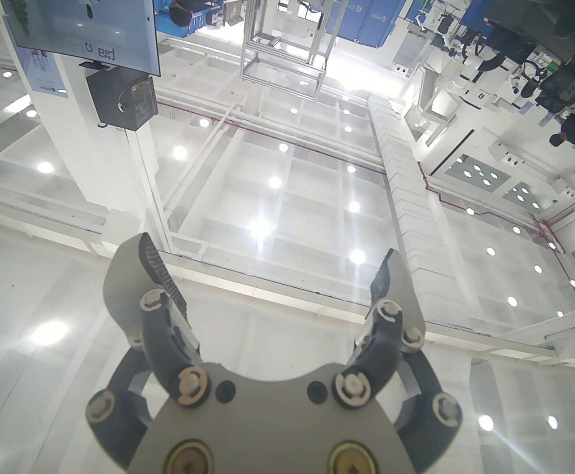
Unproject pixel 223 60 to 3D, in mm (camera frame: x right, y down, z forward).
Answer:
(-1419, -4806, 5553)

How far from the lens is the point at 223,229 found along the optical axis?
331.5 centimetres

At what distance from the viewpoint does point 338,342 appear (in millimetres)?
2905

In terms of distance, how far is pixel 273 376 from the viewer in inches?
98.88

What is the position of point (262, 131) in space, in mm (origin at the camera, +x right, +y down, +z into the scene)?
(-300, -2292, 4528)

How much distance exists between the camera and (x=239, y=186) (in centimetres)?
379.6

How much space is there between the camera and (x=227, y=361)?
253.1cm

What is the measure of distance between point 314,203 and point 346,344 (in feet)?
7.730

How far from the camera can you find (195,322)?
8.920 ft

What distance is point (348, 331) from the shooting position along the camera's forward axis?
2961 mm

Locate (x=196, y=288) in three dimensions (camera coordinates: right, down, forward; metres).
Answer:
(-1.094, 0.677, 2.934)

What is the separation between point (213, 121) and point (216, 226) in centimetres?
237.5

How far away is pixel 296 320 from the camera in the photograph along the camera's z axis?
9.670ft

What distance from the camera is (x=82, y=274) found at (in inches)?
106.25
